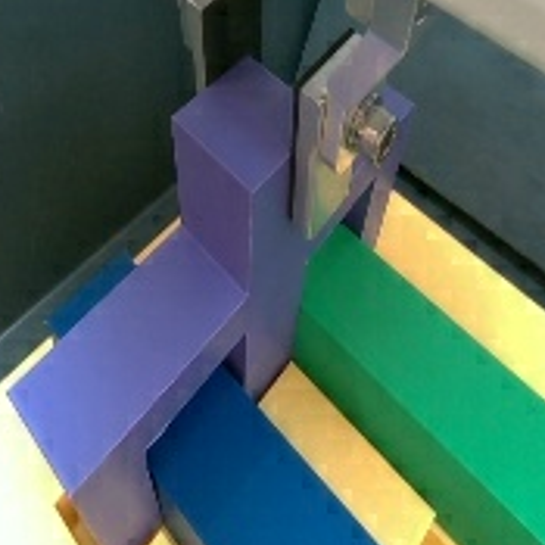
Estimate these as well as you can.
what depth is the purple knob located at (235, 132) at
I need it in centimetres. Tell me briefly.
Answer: 13.3 centimetres or so.
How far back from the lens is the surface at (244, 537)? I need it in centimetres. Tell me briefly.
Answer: About 14.6 centimetres from the camera.
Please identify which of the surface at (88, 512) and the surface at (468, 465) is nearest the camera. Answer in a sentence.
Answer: The surface at (88, 512) is closest.
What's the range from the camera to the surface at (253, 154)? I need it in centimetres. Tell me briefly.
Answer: 12.9 centimetres from the camera.
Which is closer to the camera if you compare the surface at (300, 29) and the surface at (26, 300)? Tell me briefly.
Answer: the surface at (26, 300)
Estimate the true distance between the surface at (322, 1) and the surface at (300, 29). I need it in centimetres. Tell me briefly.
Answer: Looks like 2.3 centimetres.
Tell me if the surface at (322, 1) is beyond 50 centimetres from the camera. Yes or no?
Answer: No
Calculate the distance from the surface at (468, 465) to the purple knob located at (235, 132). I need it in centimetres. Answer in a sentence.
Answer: I'd say 11.2 centimetres.
